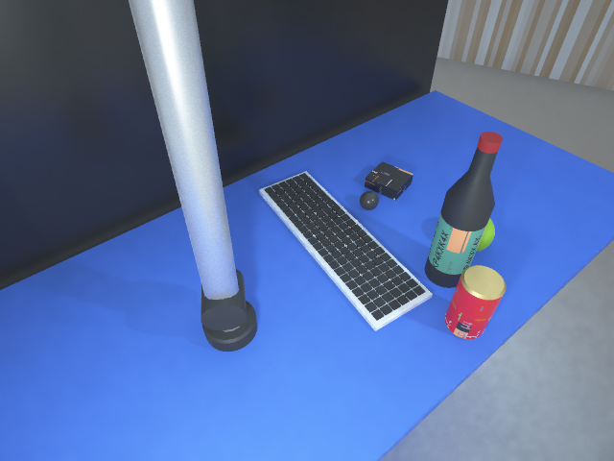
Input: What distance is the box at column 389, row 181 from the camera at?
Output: Maybe 94.3 cm.
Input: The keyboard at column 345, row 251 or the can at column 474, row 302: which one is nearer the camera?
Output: The can is closest.
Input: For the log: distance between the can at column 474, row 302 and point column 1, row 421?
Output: Approximately 72.9 cm.
